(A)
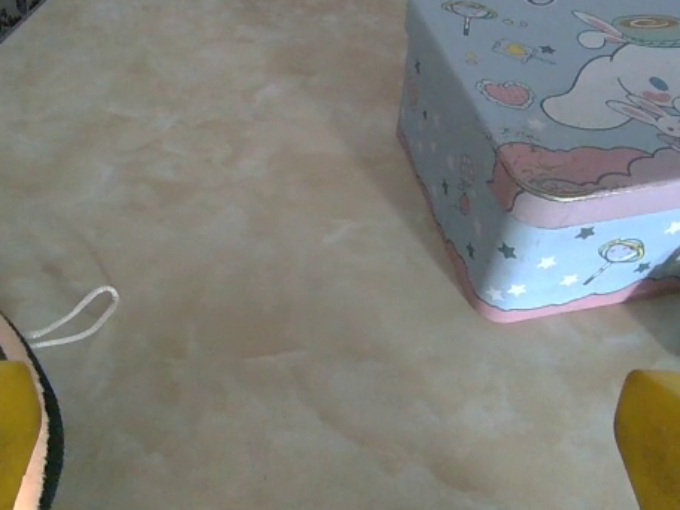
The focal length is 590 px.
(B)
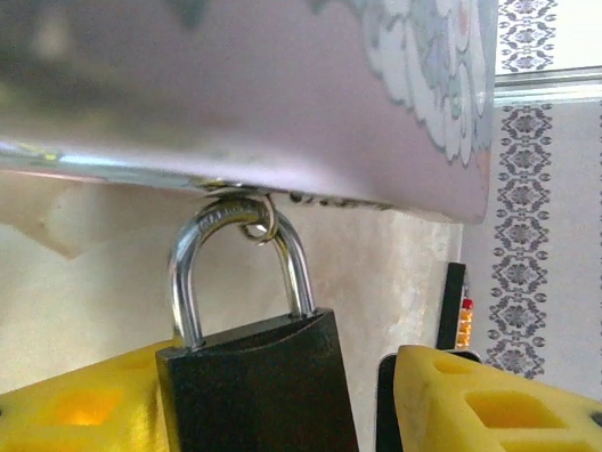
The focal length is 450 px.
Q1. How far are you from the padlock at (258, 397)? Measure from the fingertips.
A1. 2.4 cm

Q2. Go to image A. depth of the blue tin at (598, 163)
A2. 18.0 cm

